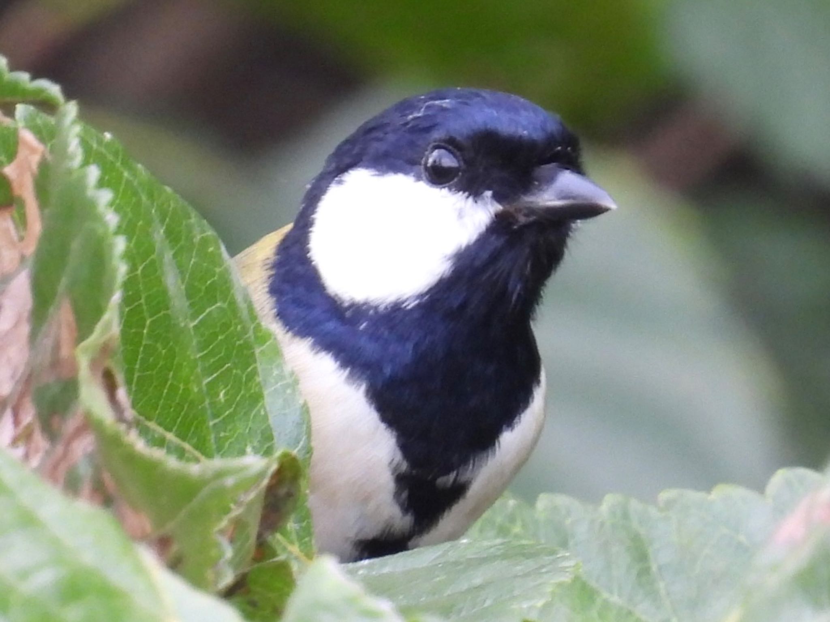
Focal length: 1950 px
From the camera, how far is the bird? -> around 0.216 m
